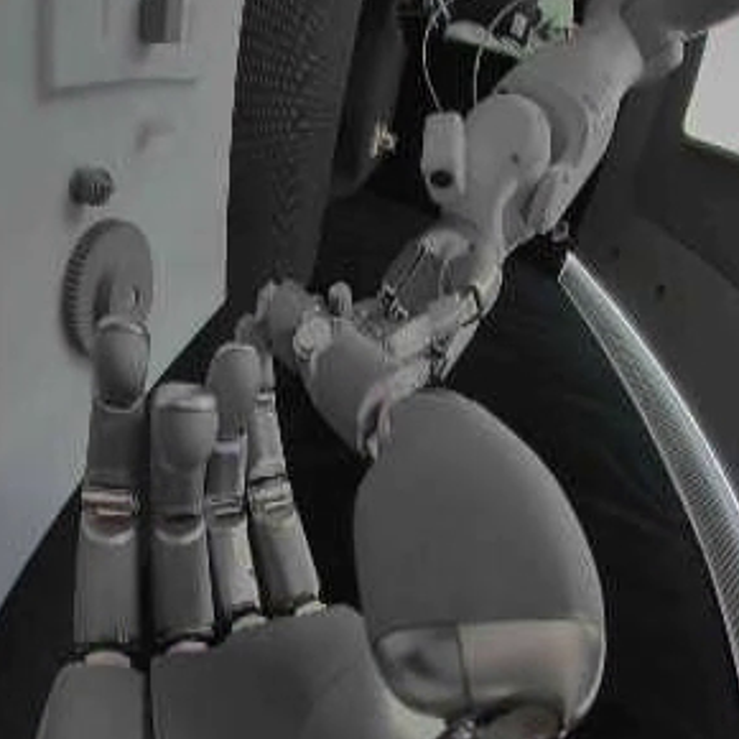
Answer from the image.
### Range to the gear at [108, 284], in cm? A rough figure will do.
13

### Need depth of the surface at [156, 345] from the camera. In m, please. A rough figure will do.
0.21

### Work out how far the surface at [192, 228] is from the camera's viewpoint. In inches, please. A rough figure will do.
9

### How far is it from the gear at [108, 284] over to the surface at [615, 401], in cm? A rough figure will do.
197

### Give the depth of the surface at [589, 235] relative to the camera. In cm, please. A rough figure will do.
221

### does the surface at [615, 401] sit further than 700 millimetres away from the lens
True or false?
true

